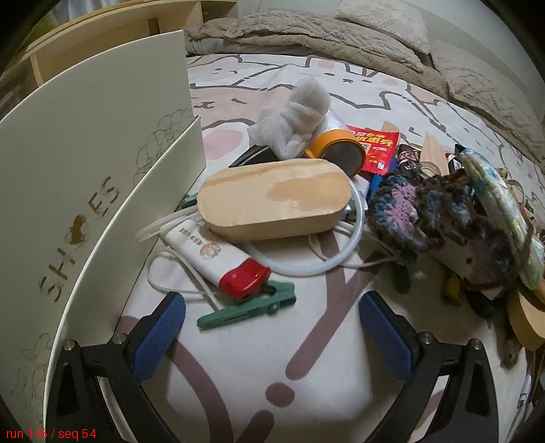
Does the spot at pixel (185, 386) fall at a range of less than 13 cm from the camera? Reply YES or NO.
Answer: YES
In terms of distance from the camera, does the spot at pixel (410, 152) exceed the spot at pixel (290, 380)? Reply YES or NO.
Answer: YES
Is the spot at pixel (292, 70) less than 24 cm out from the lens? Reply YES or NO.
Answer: NO
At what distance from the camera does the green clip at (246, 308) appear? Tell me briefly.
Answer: That's 9.8 cm.
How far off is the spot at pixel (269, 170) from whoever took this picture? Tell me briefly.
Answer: About 11.7 cm.
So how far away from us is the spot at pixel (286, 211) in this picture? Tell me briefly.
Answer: The camera is 10.5 cm from the spot at pixel (286, 211).
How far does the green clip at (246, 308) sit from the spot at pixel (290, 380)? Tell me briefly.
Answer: About 4.3 cm.
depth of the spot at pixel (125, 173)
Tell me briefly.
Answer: It's roughly 8.6 cm from the lens.
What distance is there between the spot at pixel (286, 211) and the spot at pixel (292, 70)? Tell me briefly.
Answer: Estimated: 44.1 cm.
